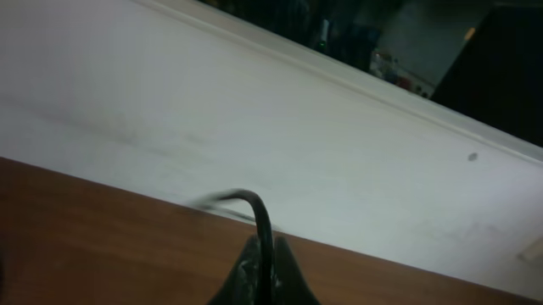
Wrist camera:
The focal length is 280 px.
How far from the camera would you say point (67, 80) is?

45.3cm

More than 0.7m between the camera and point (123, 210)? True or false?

False

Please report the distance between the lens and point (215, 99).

47.9cm

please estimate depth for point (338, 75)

46.9cm

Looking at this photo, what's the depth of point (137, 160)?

53.6cm

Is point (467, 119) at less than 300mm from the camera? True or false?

False

